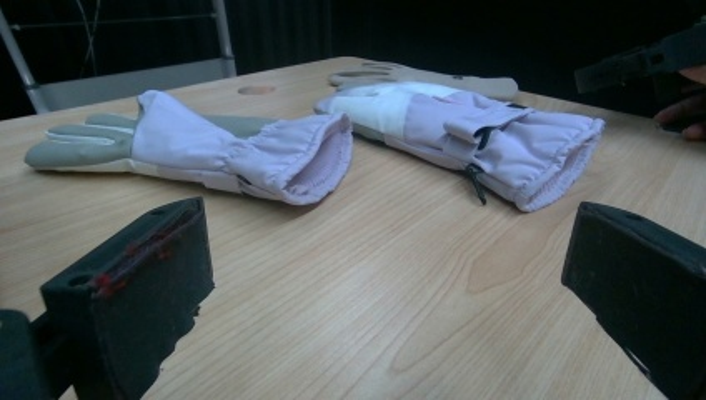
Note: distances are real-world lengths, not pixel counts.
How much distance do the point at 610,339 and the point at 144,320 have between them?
179 mm

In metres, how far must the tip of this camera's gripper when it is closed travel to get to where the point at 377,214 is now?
0.122

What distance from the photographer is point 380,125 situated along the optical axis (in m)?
0.309

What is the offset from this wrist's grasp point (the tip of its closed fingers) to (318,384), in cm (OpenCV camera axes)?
(-2.3, 6.3, 2.4)

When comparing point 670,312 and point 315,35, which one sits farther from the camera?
point 315,35

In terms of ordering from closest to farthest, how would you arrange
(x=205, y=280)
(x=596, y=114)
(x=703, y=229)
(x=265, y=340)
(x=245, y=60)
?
(x=205, y=280) → (x=265, y=340) → (x=703, y=229) → (x=596, y=114) → (x=245, y=60)

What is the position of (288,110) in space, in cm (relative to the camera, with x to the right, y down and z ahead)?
(-7.3, -10.1, 40.9)

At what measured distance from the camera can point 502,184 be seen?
239 millimetres

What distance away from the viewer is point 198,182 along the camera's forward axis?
247 mm

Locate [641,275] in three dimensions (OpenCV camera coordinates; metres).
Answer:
(0.054, 0.014, 0.067)

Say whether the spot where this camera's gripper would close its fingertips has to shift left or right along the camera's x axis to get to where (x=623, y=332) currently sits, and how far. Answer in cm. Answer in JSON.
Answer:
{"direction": "right", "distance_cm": 4.5}

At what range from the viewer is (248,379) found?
13.9cm

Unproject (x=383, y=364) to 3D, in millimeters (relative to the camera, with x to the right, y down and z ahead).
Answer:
(12, 66, 145)

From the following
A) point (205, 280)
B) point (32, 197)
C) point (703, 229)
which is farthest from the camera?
point (32, 197)

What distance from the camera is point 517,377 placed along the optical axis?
14.0cm

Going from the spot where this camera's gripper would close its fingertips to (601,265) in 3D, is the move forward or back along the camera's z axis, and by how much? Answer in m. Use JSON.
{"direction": "back", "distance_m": 0.037}

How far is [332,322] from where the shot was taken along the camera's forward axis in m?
0.162

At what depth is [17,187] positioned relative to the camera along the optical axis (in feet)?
0.859

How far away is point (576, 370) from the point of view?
0.143 m

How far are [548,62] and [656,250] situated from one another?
1.867 ft

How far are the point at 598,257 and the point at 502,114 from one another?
20.6 centimetres

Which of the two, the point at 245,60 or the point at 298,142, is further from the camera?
the point at 245,60

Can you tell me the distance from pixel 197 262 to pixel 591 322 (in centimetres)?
17.0

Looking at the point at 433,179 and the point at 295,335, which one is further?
the point at 433,179

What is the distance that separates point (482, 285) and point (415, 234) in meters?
0.051

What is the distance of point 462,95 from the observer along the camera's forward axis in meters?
0.318

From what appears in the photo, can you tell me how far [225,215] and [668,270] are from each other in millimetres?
218
